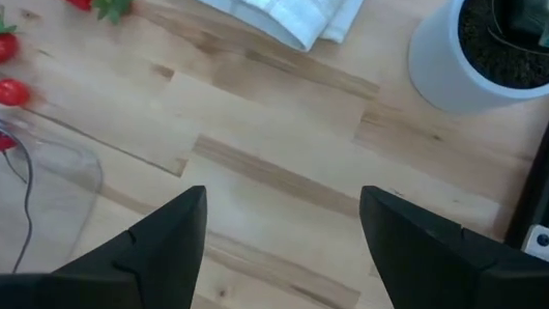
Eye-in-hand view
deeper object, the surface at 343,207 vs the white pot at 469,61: the surface at 343,207
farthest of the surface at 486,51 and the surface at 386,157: the surface at 386,157
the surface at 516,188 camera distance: 30.0 cm
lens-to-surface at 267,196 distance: 29.9 cm
